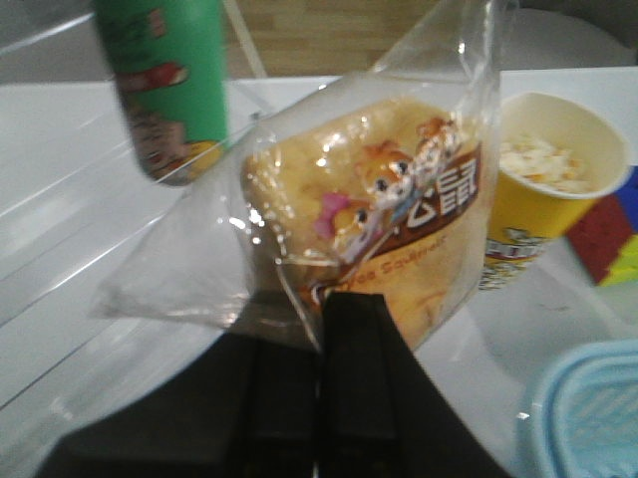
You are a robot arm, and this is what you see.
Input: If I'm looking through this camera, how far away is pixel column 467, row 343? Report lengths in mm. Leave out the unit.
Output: 486
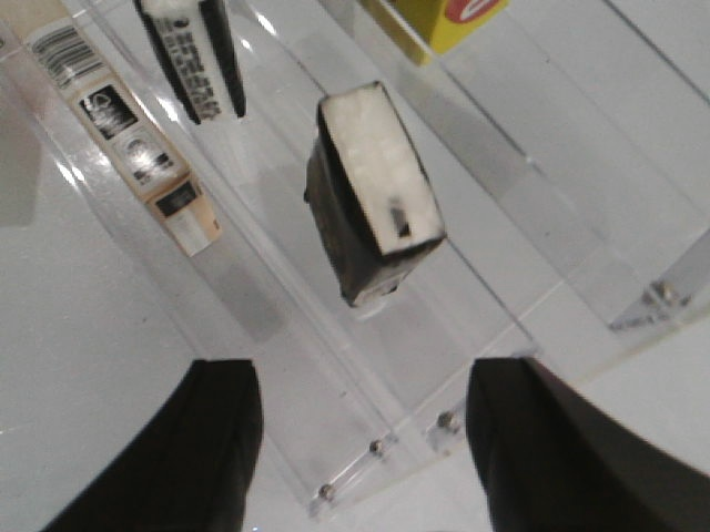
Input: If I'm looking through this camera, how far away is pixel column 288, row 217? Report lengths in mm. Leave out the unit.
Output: 315
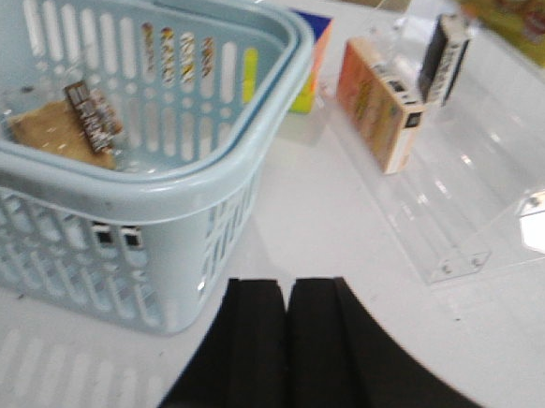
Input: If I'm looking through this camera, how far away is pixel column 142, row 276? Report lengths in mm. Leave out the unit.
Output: 299
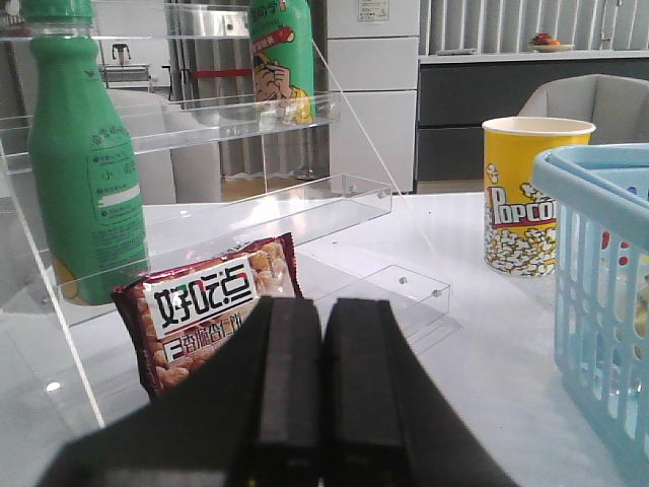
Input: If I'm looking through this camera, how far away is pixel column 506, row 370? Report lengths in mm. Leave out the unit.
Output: 437
